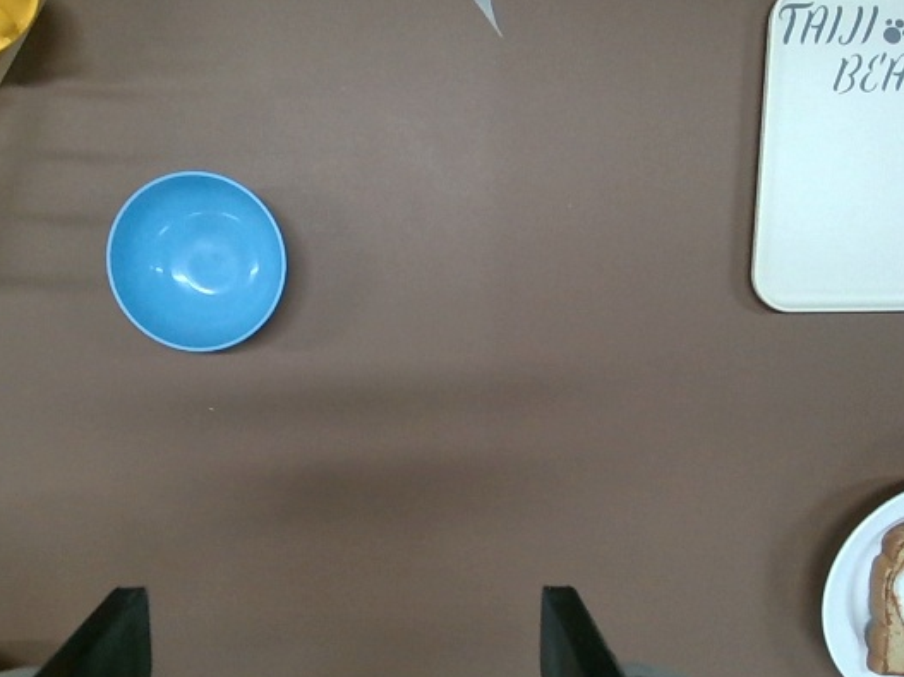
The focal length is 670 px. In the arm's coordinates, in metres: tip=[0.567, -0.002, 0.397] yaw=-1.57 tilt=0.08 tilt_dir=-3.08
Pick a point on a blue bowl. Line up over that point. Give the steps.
Blue bowl: at (196, 261)
Where the gripper would land: (375, 341)
Gap right in the picture ≈ -0.144 m
Gap up in the picture ≈ 0.071 m
Picture right, in the arm's axes = (cos(yaw), sin(yaw)) = (cos(-1.57), sin(-1.57)) = (0.001, -1.000)
Picture up, in the arm's axes = (-sin(yaw), cos(yaw)) = (1.000, 0.001)
Move = gap right × picture right + gap up × picture up = -0.144 × (0.001, -1.000) + 0.071 × (1.000, 0.001) = (0.071, 0.144) m
Target = tip + move = (0.567, -0.002) + (0.071, 0.144) = (0.638, 0.142) m
Length of the move = √(0.071² + 0.144²) = 0.161 m
Lined up to begin with (within 0.02 m)? 0.161 ≥ 0.02, so no
